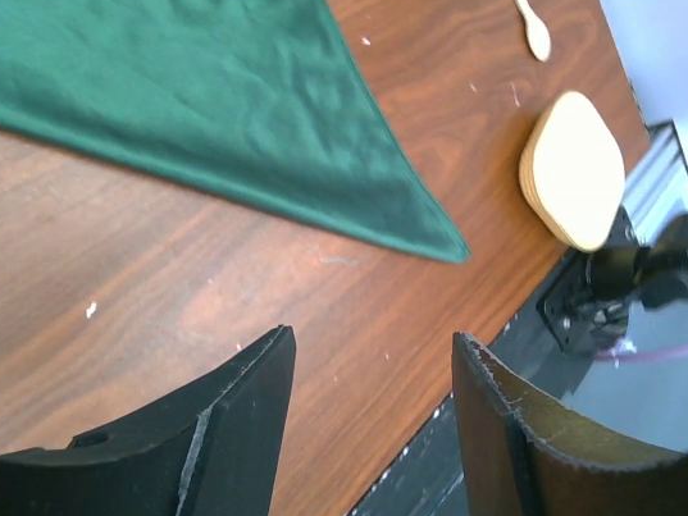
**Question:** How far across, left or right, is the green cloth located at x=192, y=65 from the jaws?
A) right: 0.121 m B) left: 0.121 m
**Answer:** B)

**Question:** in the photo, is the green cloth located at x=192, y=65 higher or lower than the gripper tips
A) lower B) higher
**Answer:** B)

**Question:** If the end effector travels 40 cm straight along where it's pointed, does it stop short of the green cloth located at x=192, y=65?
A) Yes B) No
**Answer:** B)

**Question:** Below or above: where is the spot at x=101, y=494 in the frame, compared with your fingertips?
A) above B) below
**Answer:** B)

